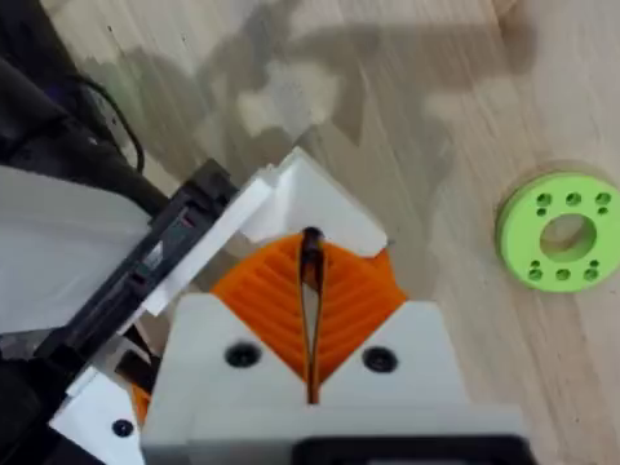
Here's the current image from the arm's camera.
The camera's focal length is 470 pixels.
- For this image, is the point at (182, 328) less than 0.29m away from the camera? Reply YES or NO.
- YES
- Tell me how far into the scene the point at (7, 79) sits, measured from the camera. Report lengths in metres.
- It's roughly 0.183m from the lens.
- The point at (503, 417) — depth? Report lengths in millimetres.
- Maybe 99mm.
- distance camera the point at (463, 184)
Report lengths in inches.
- 13.9in, roughly.
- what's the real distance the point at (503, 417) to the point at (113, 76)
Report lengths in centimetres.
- approx 34.9cm
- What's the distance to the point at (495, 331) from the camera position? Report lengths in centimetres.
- The depth is 39.3cm.
